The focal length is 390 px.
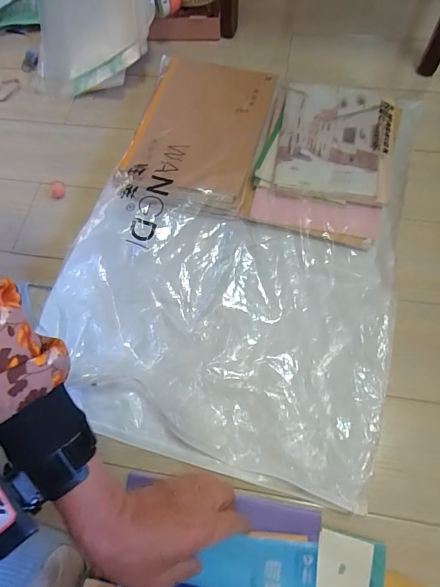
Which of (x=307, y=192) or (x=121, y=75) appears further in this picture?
(x=121, y=75)

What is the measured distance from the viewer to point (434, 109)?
2.130ft

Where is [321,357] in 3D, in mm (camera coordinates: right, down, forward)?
(126, 79, 482)

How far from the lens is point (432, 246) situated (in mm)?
550

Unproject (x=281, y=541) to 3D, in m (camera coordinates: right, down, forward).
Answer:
(0.059, 0.237, 0.372)

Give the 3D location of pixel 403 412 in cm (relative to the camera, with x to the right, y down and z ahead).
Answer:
(22.0, 14.2, 46.5)

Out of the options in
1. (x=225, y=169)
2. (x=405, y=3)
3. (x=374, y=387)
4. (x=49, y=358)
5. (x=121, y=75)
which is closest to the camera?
(x=49, y=358)

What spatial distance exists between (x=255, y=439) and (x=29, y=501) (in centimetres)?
25.0

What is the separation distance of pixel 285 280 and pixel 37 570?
1.413 ft

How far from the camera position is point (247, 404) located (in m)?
0.475

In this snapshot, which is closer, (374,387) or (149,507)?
(149,507)

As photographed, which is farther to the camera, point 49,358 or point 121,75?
point 121,75

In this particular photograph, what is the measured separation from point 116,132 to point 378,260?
47.6cm

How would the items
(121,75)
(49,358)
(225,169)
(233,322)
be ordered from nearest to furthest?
(49,358) → (233,322) → (225,169) → (121,75)

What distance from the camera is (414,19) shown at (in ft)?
3.208

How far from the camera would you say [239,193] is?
0.549 metres

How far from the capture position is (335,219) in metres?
0.552

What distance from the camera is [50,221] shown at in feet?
1.970

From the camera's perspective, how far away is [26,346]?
0.293 metres

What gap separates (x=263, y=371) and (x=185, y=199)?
26.3 centimetres

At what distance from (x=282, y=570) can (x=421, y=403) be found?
0.808ft

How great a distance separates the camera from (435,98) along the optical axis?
0.665m

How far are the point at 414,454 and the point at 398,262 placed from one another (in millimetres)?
245
